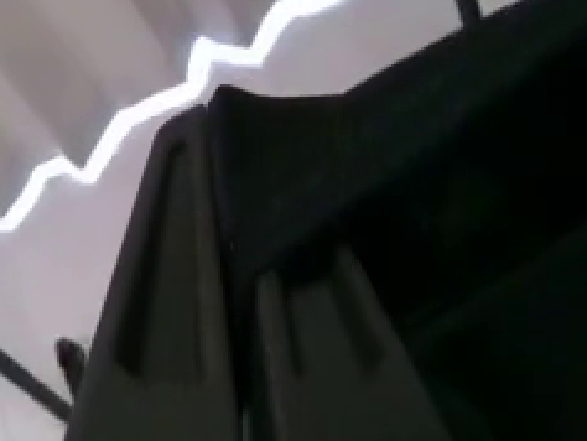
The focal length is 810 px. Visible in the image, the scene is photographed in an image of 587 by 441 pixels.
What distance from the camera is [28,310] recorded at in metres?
1.371

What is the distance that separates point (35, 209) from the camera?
58.84 inches

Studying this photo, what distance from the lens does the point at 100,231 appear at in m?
1.425

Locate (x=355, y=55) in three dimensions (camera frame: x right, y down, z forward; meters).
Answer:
(0.108, -0.299, 1.486)

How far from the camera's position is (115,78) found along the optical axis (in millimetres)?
1435

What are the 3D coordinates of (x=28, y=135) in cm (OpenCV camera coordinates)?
(-48.2, -15.3, 140.6)

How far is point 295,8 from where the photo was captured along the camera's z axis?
1.529 meters

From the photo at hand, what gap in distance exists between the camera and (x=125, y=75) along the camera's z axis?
4.724 feet

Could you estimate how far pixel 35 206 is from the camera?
1.495 meters

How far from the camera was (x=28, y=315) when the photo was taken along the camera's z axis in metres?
1.364

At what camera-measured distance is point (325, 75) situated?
1467 mm
